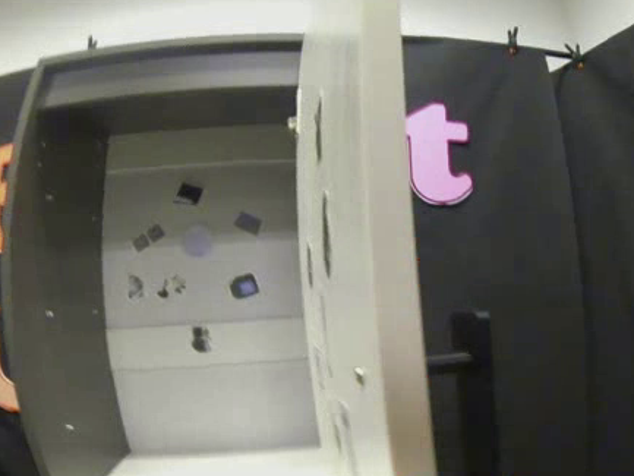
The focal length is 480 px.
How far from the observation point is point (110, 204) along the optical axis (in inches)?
32.17

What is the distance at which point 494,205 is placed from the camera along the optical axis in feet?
3.70

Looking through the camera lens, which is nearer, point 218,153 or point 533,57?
point 218,153

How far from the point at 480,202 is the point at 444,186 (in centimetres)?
10.2

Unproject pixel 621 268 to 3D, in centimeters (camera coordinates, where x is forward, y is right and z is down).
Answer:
(99.6, 73.3, 7.3)

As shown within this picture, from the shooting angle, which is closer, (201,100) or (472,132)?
(201,100)

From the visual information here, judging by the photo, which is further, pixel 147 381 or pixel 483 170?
pixel 483 170

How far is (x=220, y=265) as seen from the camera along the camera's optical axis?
2.656 ft

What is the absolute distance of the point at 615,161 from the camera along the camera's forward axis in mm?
1030

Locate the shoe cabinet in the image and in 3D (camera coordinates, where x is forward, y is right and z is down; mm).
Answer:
(56, 331), at (560, -356, 123)

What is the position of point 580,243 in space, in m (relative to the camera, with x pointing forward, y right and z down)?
(1.145, 0.698, 0.005)

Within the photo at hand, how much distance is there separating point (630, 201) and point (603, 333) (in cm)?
39.8

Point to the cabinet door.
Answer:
[371, 229]

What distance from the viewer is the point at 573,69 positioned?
118.3cm

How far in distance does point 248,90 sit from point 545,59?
103.6 cm

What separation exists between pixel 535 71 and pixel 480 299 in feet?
2.63

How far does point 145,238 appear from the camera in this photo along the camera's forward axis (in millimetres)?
812

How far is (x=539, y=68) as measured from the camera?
1.24m

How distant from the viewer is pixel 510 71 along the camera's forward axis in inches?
48.36
